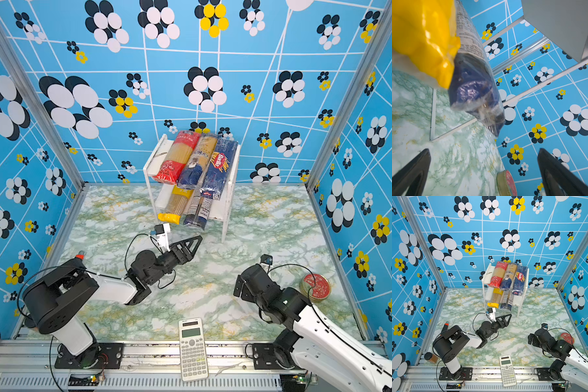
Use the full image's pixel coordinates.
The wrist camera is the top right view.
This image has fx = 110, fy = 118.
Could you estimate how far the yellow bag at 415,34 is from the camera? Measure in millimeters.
I'd estimate 31 millimeters.
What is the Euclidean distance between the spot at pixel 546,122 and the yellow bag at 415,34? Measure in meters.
The distance is about 0.694 meters.
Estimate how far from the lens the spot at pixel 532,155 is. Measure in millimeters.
Close to 615 millimeters.
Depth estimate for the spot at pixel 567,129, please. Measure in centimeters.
Approximately 58.8 centimeters.
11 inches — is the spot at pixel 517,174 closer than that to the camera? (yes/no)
No
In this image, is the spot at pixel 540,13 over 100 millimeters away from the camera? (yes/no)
Yes
